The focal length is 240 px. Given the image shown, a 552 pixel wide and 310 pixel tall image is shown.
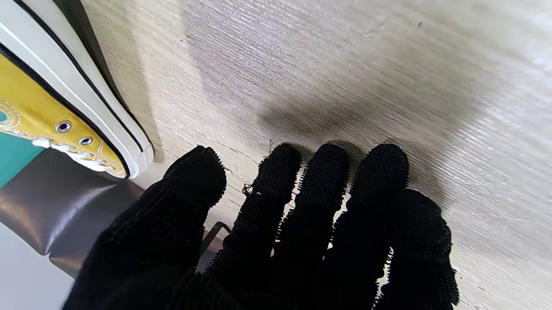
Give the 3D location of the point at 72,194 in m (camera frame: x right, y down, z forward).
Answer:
(-0.459, 0.070, 0.542)

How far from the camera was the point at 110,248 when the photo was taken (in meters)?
0.06

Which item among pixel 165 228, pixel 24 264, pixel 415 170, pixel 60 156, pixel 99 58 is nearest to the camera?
pixel 165 228

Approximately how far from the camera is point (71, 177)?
55.8cm

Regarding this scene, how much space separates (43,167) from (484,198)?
777mm

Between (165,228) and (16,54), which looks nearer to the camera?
(165,228)

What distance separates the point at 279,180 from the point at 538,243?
100 millimetres

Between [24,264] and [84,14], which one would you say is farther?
[24,264]

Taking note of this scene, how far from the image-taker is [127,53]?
0.13m

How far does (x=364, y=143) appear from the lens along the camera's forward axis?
0.09 metres

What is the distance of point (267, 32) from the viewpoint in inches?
3.08

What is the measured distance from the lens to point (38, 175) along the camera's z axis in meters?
0.55

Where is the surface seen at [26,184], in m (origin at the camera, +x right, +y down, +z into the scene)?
(-0.560, 0.045, 0.533)

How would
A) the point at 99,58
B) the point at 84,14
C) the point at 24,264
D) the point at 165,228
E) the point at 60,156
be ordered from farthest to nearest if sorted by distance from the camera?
1. the point at 60,156
2. the point at 24,264
3. the point at 99,58
4. the point at 84,14
5. the point at 165,228

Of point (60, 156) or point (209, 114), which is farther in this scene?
point (60, 156)

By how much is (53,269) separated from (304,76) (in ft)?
2.14

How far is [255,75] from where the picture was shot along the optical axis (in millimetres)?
96

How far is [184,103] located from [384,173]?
0.393 feet

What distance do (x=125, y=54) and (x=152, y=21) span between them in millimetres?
46

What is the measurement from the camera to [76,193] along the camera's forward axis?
54.4 cm

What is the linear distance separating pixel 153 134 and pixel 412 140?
0.717ft

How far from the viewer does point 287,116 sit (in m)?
0.11

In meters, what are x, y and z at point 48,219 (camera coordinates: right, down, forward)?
(-0.490, 0.122, 0.513)
